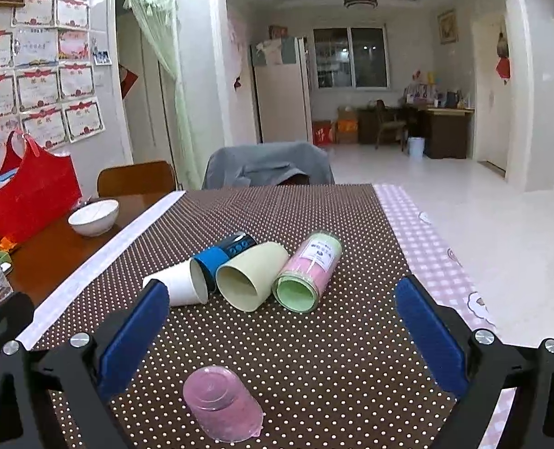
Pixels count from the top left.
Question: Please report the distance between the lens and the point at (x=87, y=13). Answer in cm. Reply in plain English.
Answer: It's 97.2 centimetres away.

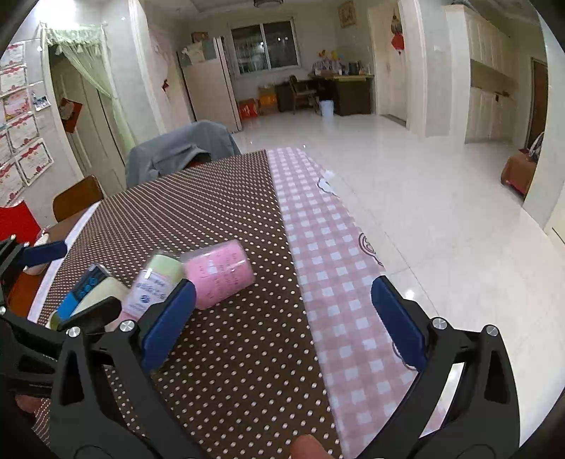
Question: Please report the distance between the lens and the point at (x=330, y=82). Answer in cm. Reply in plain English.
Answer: It's 324.3 centimetres away.

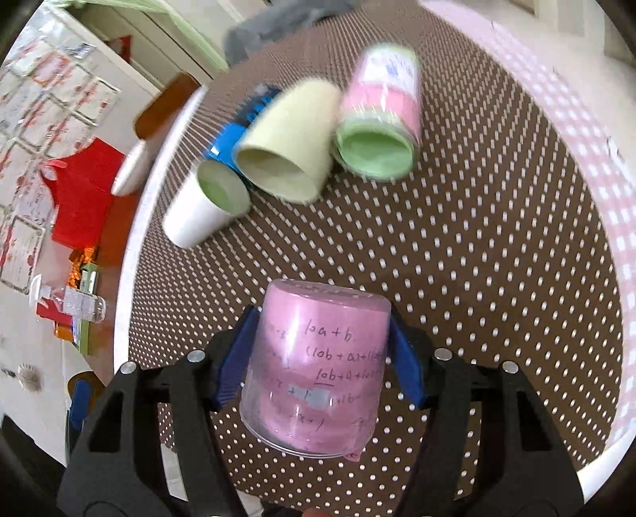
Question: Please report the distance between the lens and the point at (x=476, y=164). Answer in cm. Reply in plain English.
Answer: It's 15.9 centimetres away.

